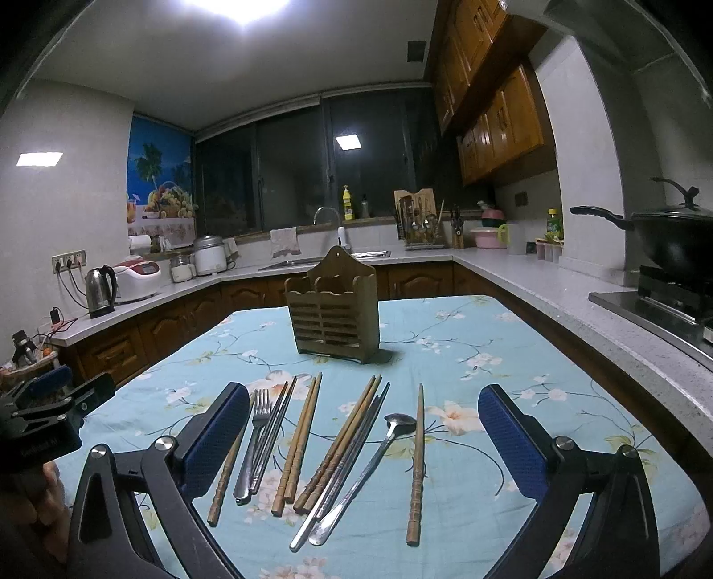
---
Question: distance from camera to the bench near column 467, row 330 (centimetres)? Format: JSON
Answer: {"value_cm": 51.2}

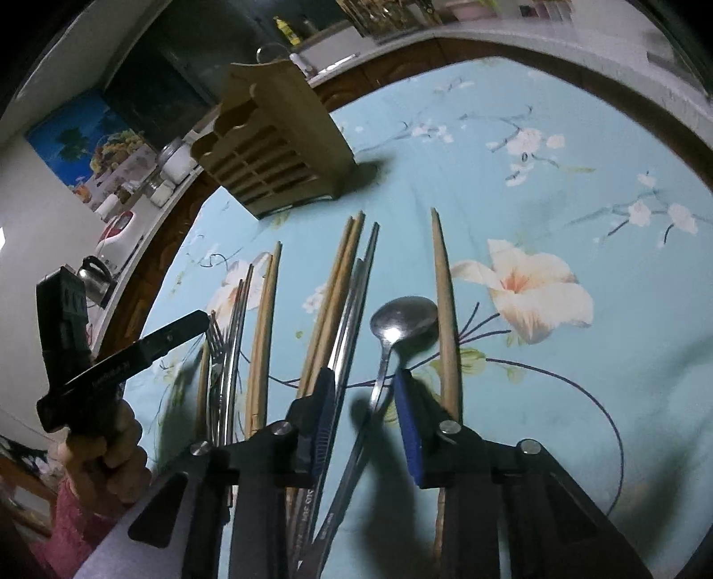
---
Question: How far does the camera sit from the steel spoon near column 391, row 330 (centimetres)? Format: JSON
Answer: {"value_cm": 13.6}

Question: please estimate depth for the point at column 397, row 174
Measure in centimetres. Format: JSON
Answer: {"value_cm": 22.2}

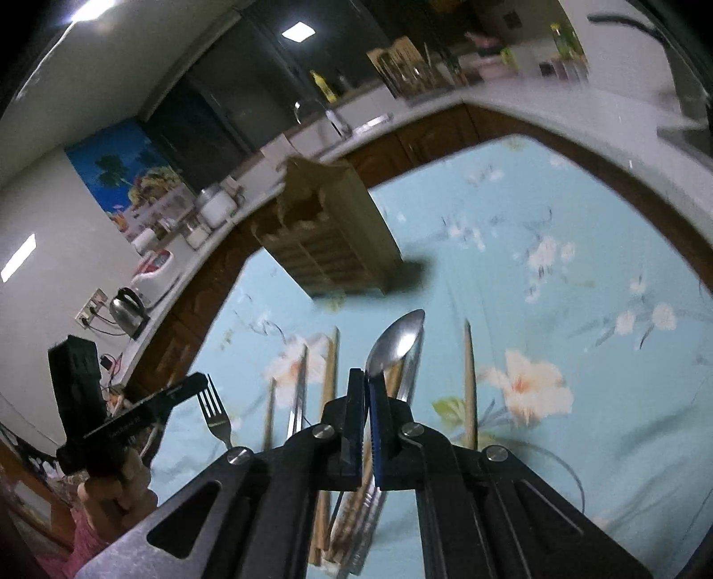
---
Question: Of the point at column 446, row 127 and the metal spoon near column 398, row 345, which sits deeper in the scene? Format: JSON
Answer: {"value": "point at column 446, row 127"}

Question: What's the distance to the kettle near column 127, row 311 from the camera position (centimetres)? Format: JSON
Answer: {"value_cm": 93.1}

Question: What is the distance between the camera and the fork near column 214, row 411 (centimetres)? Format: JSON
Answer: {"value_cm": 22.5}

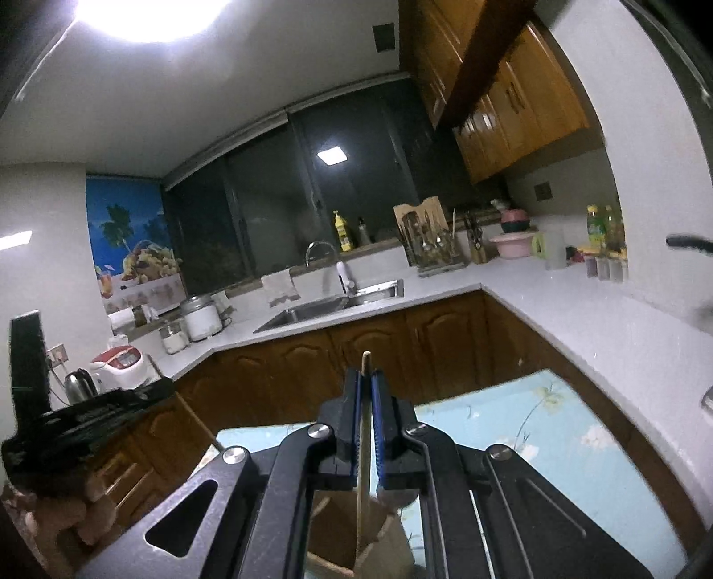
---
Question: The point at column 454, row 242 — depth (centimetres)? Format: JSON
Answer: {"value_cm": 147.1}

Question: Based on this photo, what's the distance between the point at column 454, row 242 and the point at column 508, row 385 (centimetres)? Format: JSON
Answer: {"value_cm": 114.0}

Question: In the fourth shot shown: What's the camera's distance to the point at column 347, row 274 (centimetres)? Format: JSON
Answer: {"value_cm": 163.9}

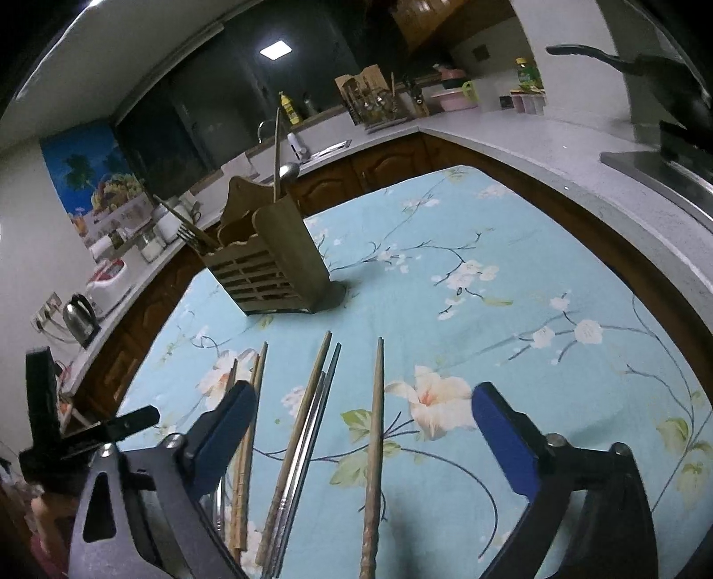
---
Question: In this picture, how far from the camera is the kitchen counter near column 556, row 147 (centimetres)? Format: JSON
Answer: {"value_cm": 33.4}

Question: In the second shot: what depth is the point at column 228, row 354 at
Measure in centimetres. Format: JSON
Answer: {"value_cm": 21.1}

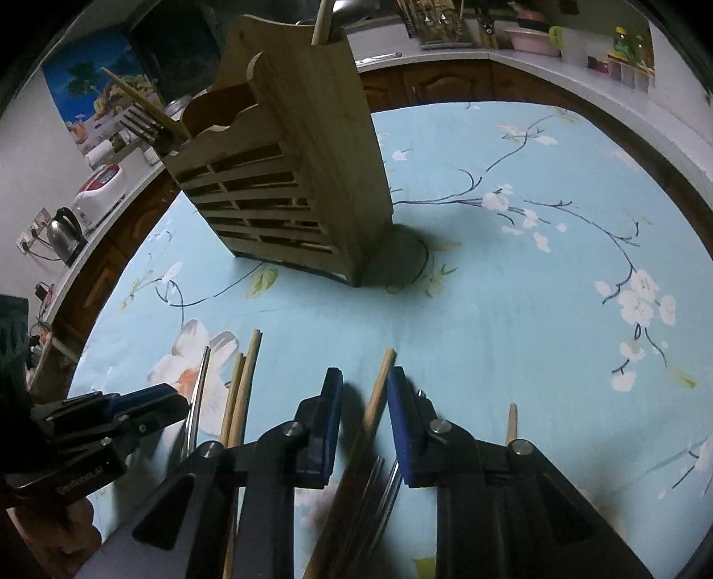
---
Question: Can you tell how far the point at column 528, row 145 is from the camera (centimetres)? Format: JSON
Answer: {"value_cm": 21.6}

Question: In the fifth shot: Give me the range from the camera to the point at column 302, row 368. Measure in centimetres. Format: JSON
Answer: {"value_cm": 26.8}

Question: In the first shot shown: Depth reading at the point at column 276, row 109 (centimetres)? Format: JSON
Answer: {"value_cm": 189.7}

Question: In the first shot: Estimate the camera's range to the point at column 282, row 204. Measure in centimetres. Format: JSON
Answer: {"value_cm": 215.5}

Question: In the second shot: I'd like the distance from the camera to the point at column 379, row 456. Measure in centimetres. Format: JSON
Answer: {"value_cm": 11.4}

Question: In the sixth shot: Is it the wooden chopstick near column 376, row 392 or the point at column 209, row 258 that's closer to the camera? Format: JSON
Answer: {"value": "wooden chopstick near column 376, row 392"}

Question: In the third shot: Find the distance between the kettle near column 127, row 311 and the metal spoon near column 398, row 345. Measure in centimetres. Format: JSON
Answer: {"value_cm": 137.9}

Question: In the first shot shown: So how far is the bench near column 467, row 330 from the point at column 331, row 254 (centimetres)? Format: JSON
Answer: {"value_cm": 29.9}

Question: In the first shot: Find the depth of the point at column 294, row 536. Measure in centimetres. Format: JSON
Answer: {"value_cm": 14.9}

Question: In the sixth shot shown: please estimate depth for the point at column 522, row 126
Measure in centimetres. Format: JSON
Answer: {"value_cm": 24.6}

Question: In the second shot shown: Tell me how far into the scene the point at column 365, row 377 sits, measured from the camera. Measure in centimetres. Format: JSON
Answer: {"value_cm": 14.0}

